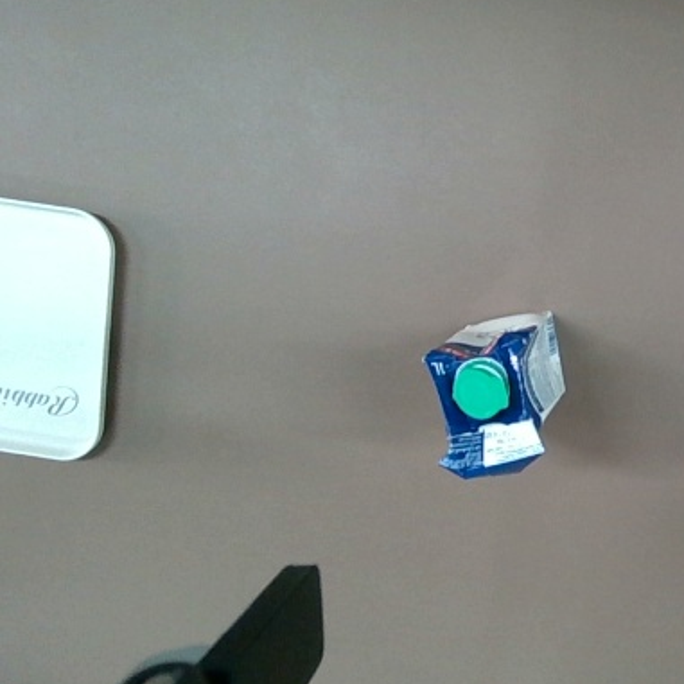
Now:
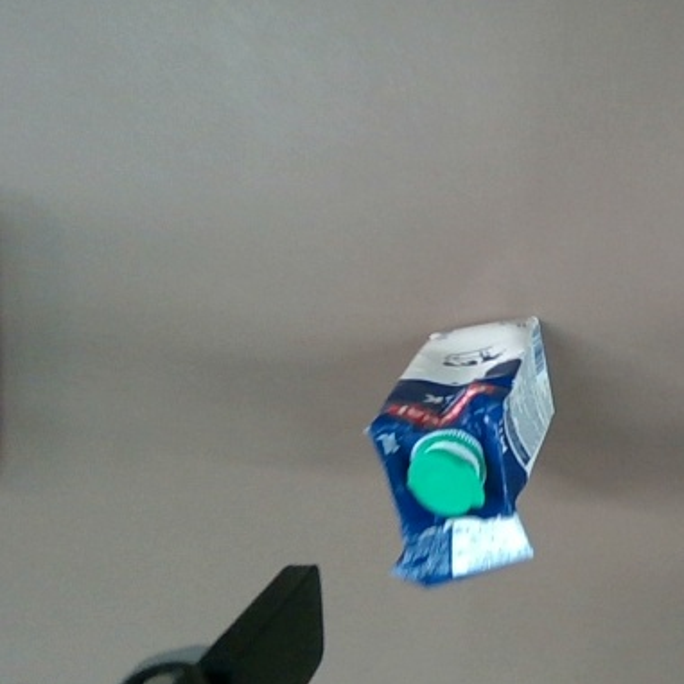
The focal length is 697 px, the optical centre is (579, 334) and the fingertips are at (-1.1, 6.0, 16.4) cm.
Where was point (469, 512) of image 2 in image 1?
[497, 417]
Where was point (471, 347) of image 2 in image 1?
[498, 327]
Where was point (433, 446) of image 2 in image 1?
[472, 366]
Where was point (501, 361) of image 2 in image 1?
[523, 328]
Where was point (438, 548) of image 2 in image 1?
[474, 447]
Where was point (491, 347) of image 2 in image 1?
[514, 325]
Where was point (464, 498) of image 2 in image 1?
[493, 403]
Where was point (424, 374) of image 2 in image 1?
[462, 340]
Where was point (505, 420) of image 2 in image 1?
[524, 372]
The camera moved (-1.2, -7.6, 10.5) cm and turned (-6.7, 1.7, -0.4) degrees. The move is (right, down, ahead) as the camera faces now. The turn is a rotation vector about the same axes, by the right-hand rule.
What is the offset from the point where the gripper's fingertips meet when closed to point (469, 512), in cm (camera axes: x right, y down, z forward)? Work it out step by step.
In image 1: (497, 417)
Lens distortion: small
Corrected for the turn = (497, 417) rotated by (6.7, -1.7, 0.4) degrees = (476, 335)
Disparity in y = 335 - 512 = -177 px
Pixels from centre = 335 - 334 = 1 px
Depth = (focal length * move down - pixels from centre * move ahead) / disparity = (697 * (-7.6) - 1 * 10.5) / (-177) = (-5297.2 - 10.5) / (-177) = -5307.7 / (-177) = 30.0 cm
Right of the camera = (x - centre x) * depth / focal length = (469 - 579) * 30.0 / 697 = -4.7 cm
Down from the camera = (y - centre y) * depth / focal length = (512 - 334) * 30.0 / 697 = 7.7 cm
Offset = (right, down, depth) - fingertips = (-4.7, 7.7, 30.0) - (-1.1, 6.0, 16.4) = (-3.6, 1.7, 13.6) cm
Would the fingertips close on that exact spot? no
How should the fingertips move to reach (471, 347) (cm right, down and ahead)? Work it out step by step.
In image 1: (498, 327)
Lens distortion: small
Corrected for the turn = (498, 327) rotated by (6.7, -1.7, 0.4) degrees = (477, 244)
Disparity in y = 244 - 347 = -103 px
Pixels from centre = 244 - 334 = -90 px
Depth = (focal length * move down - pixels from centre * move ahead) / disparity = (697 * (-7.6) - (-90) * 10.5) / (-103) = (-5297.2 - (-945)) / (-103) = -4352.2 / (-103) = 42.3 cm
Right of the camera = (x - centre x) * depth / focal length = (471 - 579) * 42.3 / 697 = -6.6 cm
Down from the camera = (y - centre y) * depth / focal length = (347 - 334) * 42.3 / 697 = 0.8 cm
Offset = (right, down, depth) - fingertips = (-6.6, 0.8, 42.3) - (-1.1, 6.0, 16.4) = (-5.5, -5.2, 25.9) cm
Would the fingertips close on that exact spot? no
